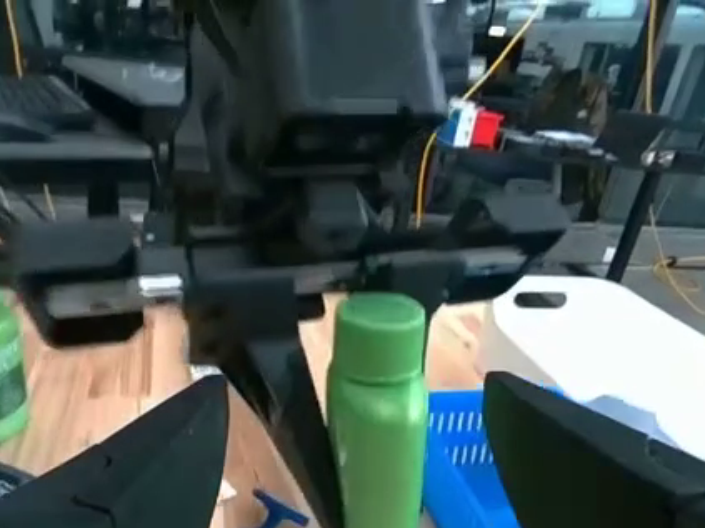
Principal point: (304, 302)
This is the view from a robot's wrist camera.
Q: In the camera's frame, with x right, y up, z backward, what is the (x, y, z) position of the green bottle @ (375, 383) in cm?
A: (1.5, -2.1, -13.4)
